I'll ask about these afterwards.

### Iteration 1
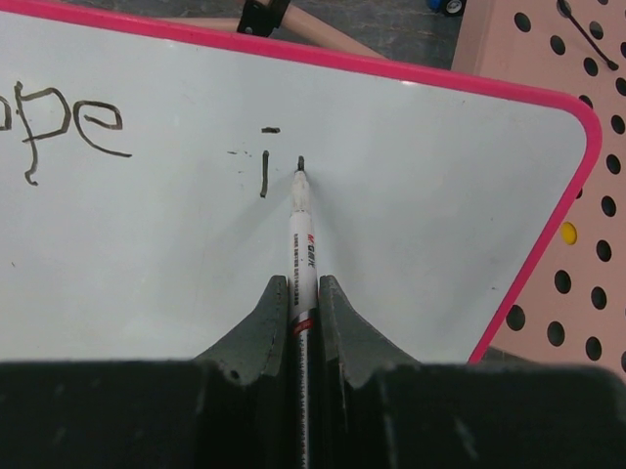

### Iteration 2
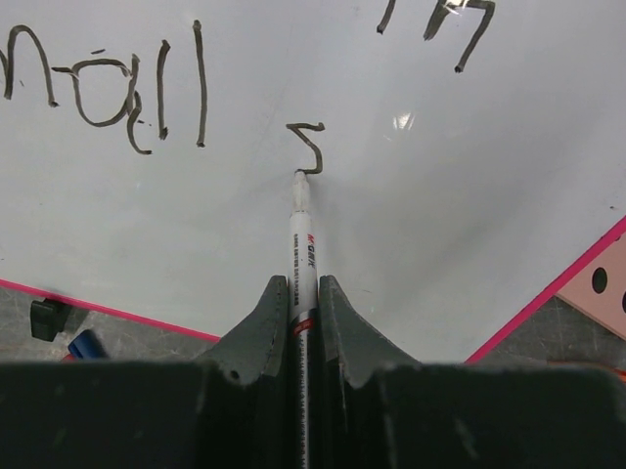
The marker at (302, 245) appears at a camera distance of fourteen centimetres.
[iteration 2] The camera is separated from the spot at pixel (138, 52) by sixteen centimetres.
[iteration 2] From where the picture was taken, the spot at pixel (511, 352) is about thirty-four centimetres away.
